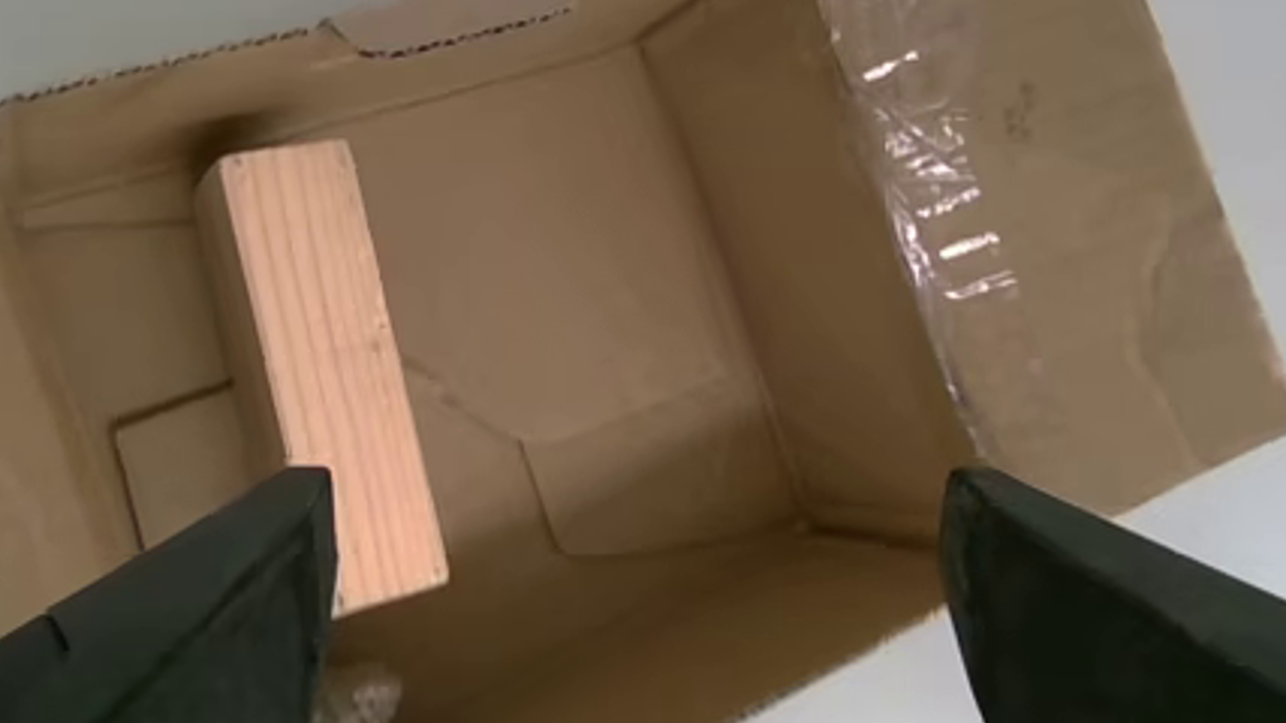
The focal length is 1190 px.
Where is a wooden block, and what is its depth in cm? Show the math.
Pixel: (281, 209)
Edge pixels: (264, 151), (370, 603)
Apparent span = √((370 - 264)² + (603 - 151)²) = 464 px
Real span ≈ 12.3 cm
Distance = focal length × real span / apparent span = 1190 × 12.3 / 464 = 31.5 cm
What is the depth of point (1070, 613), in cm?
8.4
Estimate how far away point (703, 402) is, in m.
0.431
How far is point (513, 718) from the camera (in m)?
0.363
